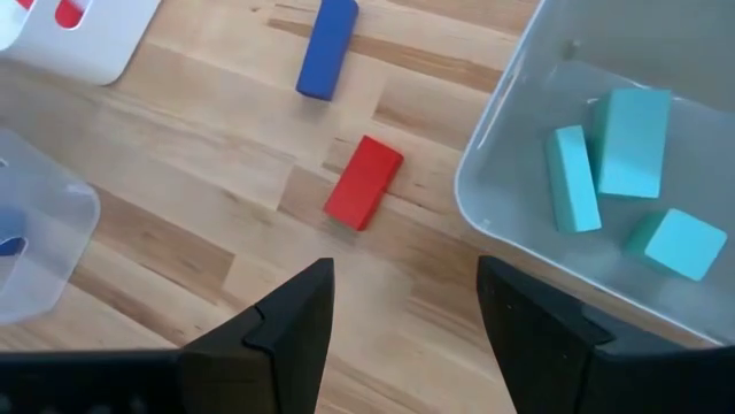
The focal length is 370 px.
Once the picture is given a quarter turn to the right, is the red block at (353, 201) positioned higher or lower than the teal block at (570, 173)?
Higher

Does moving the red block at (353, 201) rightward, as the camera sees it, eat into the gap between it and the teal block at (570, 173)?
Yes

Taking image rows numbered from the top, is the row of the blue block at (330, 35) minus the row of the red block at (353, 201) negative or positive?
Negative

